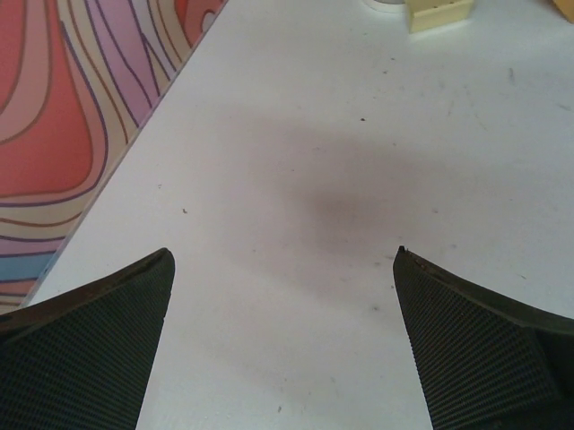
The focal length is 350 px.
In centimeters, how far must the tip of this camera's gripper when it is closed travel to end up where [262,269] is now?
12.8

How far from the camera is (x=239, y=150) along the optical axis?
12.63 inches

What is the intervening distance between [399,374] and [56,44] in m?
0.393

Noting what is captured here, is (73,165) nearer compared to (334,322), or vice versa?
(334,322)

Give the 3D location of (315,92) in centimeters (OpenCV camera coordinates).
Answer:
(2.6, -11.3, 32.6)

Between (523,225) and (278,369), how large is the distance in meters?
0.197

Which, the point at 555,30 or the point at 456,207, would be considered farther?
the point at 555,30

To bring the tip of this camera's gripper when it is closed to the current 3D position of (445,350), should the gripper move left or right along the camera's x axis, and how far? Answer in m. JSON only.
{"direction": "right", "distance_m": 0.048}

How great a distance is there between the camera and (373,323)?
24.0cm

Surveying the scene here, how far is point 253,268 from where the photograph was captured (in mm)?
275

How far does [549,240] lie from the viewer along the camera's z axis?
235 mm

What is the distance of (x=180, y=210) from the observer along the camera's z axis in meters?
0.311

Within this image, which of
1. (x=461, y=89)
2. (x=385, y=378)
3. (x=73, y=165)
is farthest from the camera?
(x=73, y=165)

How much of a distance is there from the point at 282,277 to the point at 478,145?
0.596ft

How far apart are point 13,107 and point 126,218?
13.4 centimetres

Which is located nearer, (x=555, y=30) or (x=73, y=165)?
(x=555, y=30)

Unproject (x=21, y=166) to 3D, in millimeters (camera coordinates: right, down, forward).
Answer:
(-250, -46, 328)

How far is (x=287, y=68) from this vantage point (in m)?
0.345

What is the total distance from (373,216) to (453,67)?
15.4cm

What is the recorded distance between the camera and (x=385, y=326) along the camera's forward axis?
238 mm

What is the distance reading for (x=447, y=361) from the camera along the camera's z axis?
4.01 inches

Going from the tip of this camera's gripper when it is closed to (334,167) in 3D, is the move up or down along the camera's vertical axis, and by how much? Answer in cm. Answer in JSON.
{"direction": "up", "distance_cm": 5.7}

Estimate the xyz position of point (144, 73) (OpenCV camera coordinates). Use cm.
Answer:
(-16.7, -16.6, 41.0)

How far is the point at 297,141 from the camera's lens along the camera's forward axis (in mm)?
310

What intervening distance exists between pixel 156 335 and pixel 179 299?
0.156 m

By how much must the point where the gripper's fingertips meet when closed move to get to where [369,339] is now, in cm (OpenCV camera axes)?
(5.8, 6.7, 8.8)

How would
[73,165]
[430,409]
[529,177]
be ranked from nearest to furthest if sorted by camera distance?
[430,409] → [529,177] → [73,165]
